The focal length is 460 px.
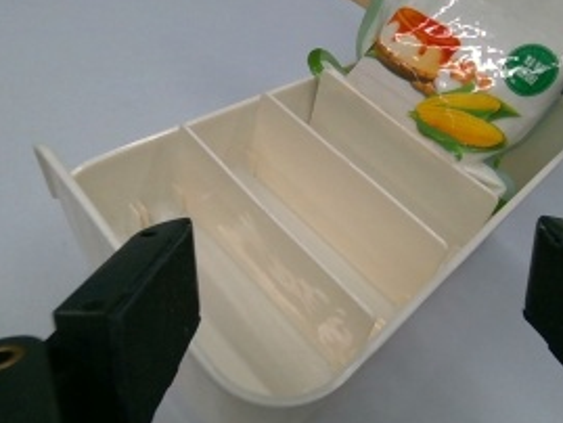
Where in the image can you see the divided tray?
(281, 401)

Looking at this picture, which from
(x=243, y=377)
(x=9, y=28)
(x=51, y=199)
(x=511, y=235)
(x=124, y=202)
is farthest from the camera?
(x=9, y=28)

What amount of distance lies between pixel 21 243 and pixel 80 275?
0.034m

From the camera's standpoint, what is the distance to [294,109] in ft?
0.912

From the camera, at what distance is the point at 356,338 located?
0.191m

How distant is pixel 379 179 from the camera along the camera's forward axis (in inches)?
10.63

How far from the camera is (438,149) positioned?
9.07 inches

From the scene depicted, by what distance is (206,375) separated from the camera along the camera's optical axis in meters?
0.137

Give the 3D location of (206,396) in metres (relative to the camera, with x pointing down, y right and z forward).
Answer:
(0.063, -0.025, 0.157)

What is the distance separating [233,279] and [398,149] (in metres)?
0.113

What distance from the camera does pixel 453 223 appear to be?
243mm

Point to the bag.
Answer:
(490,47)

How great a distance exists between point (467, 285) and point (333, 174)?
4.27 inches

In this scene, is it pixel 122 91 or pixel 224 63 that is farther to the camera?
pixel 224 63

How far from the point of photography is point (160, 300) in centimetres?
8.0

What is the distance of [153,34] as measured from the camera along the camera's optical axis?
1.211ft

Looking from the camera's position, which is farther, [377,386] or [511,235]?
[511,235]

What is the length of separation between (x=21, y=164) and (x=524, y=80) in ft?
0.888

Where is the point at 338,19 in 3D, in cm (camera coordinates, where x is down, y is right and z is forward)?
(-18.9, 5.6, 44.5)
